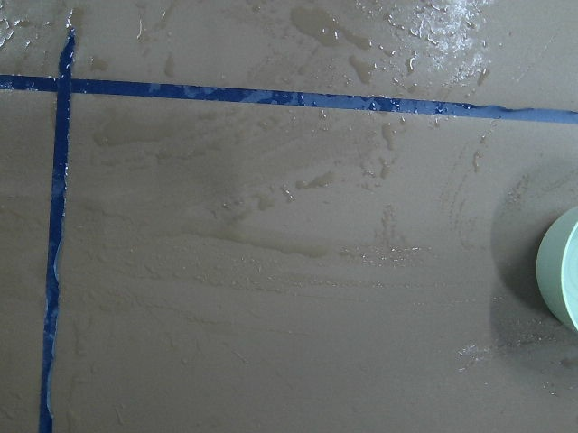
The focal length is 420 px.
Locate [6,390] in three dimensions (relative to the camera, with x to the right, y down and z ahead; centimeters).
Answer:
(-20.0, 12.2, 29.6)

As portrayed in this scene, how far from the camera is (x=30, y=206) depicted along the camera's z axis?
0.973ft

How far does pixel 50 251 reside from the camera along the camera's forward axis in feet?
0.976

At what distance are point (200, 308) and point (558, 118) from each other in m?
0.302

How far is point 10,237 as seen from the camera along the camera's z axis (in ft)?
0.971

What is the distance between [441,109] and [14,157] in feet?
1.014

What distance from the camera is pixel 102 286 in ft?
0.982

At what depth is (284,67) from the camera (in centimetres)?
30.6

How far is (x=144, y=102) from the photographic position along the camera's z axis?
0.987 feet

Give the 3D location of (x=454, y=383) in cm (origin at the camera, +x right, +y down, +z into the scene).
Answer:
(12.3, 12.3, 31.1)

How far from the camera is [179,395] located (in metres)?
0.302

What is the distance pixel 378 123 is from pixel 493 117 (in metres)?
0.087

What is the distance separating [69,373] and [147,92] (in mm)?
208

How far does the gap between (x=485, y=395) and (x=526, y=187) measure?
6.26 inches

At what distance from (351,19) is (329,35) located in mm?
21

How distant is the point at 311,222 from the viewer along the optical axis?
30.7 centimetres

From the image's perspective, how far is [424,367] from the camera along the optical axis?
1.018ft

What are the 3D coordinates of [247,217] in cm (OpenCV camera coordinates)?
(-3.0, -0.1, 30.4)
